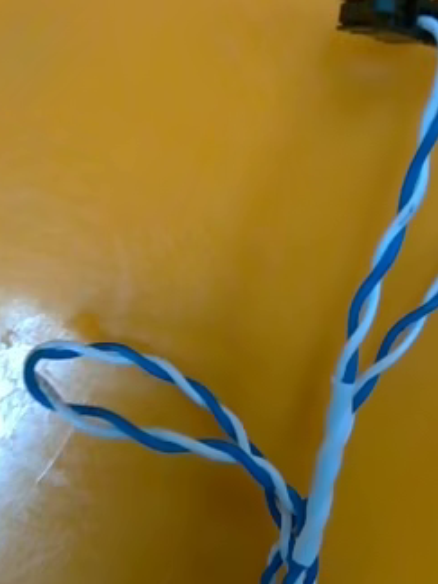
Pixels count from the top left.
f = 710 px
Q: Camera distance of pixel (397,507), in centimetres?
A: 9.1 centimetres
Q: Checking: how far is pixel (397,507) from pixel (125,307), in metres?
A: 0.044 metres
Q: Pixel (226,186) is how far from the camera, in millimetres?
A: 84 millimetres
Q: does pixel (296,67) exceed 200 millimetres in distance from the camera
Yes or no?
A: No
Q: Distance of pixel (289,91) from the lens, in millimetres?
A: 81 millimetres
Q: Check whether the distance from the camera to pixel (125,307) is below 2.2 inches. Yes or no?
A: No
